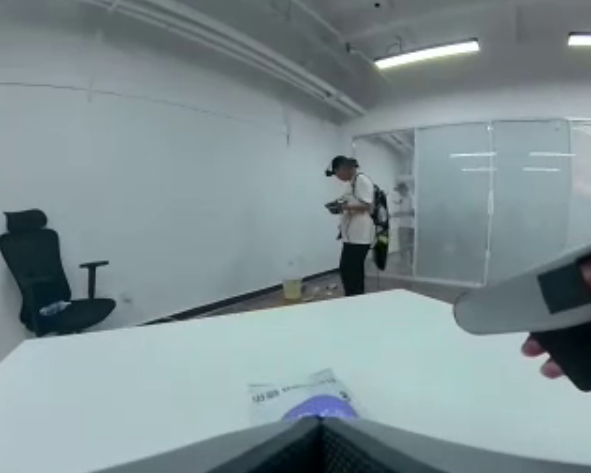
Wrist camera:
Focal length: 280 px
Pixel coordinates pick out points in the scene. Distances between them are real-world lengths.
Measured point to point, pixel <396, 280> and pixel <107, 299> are 3.76 m apart.
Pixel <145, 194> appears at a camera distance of 2.38 m.
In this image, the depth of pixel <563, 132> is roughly 2.75 m.
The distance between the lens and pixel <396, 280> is 4.16 m.
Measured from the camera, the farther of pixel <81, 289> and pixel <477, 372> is pixel <81, 289>.
